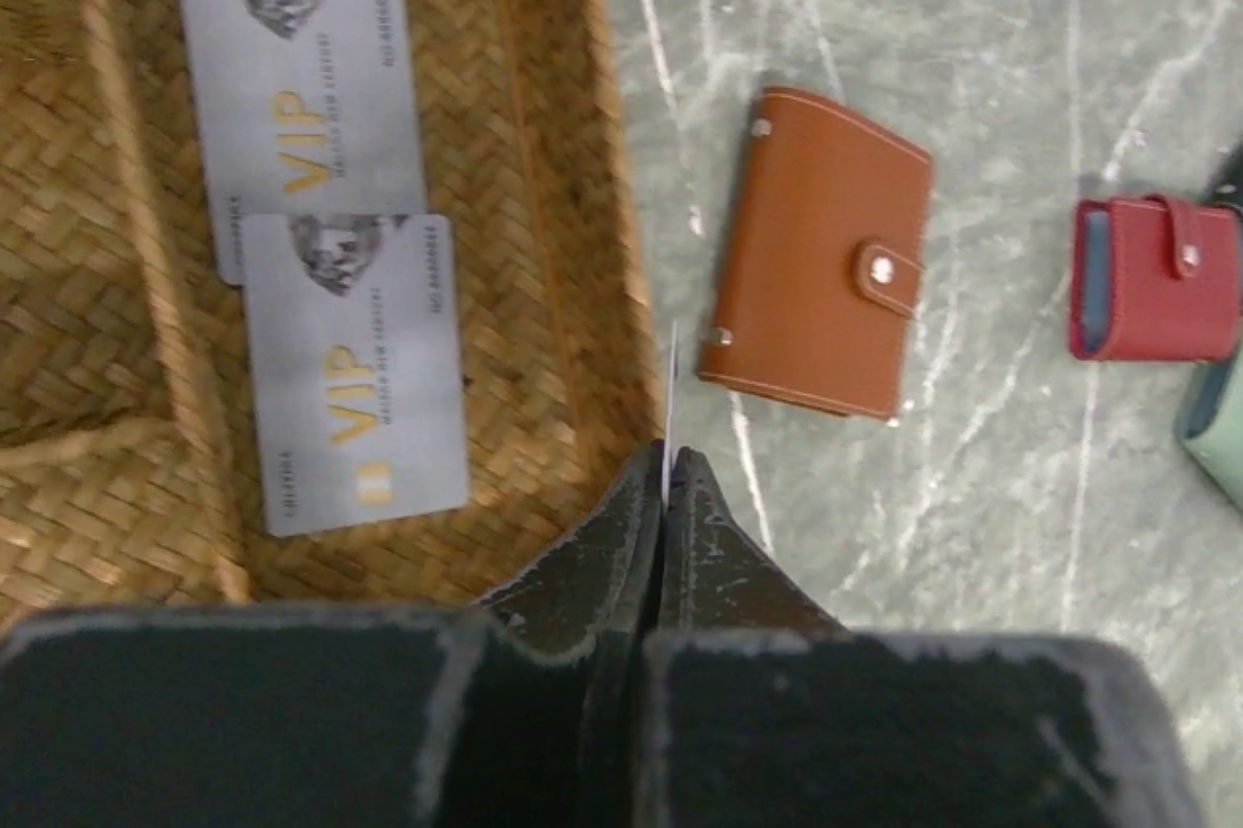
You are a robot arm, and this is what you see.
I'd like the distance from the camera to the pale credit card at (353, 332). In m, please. Around 0.231 m.
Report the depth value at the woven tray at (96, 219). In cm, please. Around 20.2 cm.
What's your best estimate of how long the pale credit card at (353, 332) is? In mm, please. Around 84 mm.
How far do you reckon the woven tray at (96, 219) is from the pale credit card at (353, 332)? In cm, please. Around 6.4 cm.
